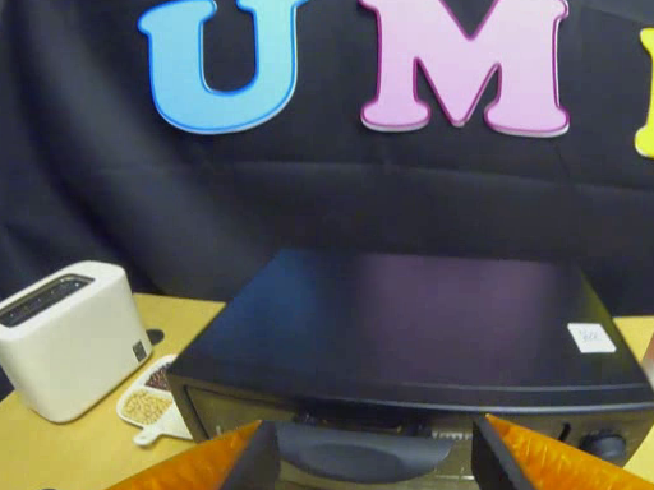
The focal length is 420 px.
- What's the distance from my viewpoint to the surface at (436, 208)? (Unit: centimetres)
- 69.9 centimetres
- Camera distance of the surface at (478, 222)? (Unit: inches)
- 27.4 inches
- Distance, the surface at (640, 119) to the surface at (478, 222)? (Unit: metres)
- 0.402 metres
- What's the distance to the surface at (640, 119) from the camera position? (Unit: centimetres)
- 58.3 centimetres
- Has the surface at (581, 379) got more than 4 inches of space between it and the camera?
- yes
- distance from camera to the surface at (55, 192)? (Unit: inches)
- 29.4 inches
